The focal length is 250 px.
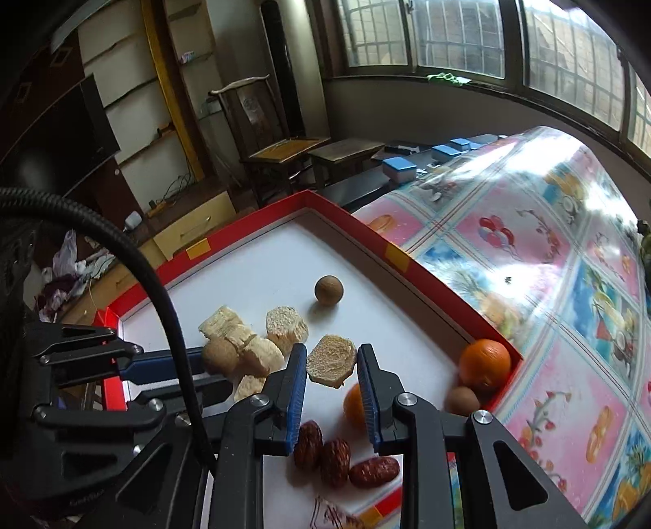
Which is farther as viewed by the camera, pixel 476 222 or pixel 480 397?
pixel 476 222

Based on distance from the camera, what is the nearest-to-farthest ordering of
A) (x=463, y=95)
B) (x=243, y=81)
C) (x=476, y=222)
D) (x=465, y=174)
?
(x=476, y=222) → (x=465, y=174) → (x=463, y=95) → (x=243, y=81)

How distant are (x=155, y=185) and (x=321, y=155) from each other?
1.29 metres

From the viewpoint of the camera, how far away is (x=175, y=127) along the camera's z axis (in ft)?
4.03

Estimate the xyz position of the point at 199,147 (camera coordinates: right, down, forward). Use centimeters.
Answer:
(-92.0, -101.9, 141.7)

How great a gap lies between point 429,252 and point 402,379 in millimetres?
130

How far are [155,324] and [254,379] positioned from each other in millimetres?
137

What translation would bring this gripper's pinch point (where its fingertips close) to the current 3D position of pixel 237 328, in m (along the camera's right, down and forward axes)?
(-0.060, -0.010, 0.027)

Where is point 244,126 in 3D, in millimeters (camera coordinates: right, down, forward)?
(-520, -1014, 1261)

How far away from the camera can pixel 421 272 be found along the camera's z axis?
0.581 feet

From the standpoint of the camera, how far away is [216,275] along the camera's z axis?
22.9cm

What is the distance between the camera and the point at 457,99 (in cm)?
87.5

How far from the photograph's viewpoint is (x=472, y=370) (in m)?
0.13

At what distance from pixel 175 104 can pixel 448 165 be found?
5.905ft

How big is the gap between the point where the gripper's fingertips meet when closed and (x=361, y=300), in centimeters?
7.4

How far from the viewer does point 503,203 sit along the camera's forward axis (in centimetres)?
22.6

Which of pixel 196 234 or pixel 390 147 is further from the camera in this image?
pixel 196 234

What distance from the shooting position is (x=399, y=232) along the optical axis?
0.793 ft

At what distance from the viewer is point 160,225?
134.0 cm

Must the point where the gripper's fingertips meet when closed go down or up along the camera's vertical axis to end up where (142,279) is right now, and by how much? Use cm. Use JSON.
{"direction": "up", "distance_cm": 3.8}

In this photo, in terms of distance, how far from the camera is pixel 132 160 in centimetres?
120.2

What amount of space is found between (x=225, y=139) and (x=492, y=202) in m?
1.81

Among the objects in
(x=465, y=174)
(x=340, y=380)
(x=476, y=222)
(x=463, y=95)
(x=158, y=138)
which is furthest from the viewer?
(x=158, y=138)

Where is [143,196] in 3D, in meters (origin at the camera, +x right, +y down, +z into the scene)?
(-1.390, -0.695, 1.415)

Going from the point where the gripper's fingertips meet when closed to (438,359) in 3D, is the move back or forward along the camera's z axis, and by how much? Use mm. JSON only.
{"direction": "forward", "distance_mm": 27}

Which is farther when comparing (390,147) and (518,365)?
(390,147)

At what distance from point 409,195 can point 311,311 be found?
173 mm
